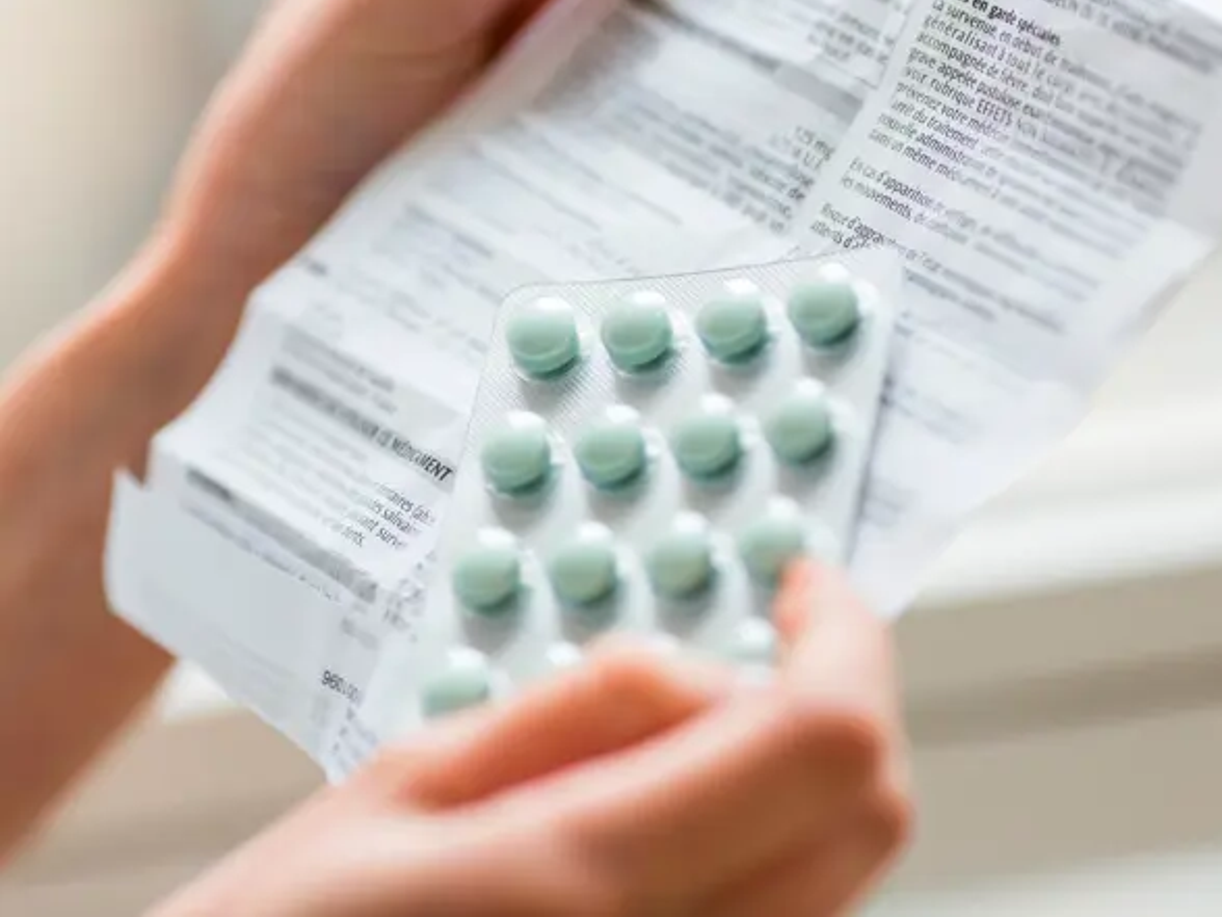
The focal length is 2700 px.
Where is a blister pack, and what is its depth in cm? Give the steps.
Pixel: (655, 466)
Opposite edges: (402, 724), (896, 263)
Size in the image = sqrt((896 - 402)**2 + (724 - 263)**2) = 676 px
Actual size ~ 10.3 cm
Distance from the camera = focal length * actual size / size in the image = 2700 * 10.3 / 676 = 41.1 cm
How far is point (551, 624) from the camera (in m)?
0.407
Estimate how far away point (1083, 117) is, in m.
0.410
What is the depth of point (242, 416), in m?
0.464
